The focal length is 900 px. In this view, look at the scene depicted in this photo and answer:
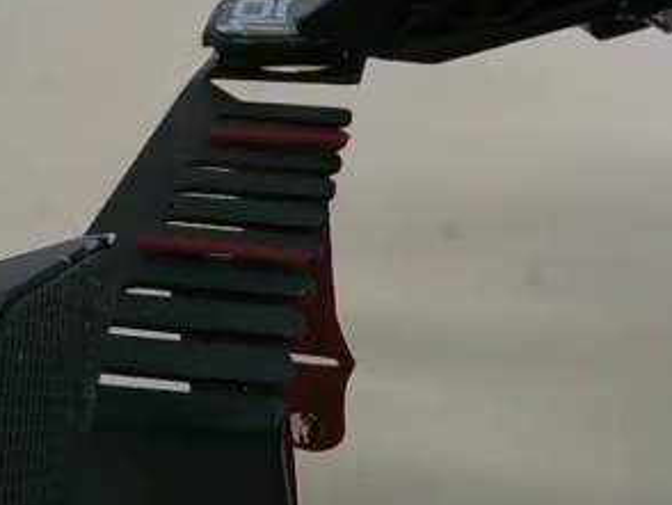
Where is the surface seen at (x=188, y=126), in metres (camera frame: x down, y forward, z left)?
(-0.025, 0.177, 0.030)

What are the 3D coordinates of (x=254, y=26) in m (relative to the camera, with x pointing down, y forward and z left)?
(-0.049, 0.191, 0.018)

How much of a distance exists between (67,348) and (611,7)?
150 mm

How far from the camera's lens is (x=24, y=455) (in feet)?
0.255

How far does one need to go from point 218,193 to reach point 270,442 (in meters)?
0.052

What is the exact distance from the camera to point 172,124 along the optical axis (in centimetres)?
17.7

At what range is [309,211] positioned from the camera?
0.164m

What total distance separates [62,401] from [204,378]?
48mm

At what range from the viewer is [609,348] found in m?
0.373

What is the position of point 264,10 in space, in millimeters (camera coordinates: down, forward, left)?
(-53, 194, 16)

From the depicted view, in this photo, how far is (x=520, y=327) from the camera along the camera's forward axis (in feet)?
1.276

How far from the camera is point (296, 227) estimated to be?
160mm

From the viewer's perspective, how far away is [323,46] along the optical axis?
18.9 centimetres

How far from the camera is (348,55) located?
0.190 metres

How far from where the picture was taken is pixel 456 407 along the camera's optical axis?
0.353 m
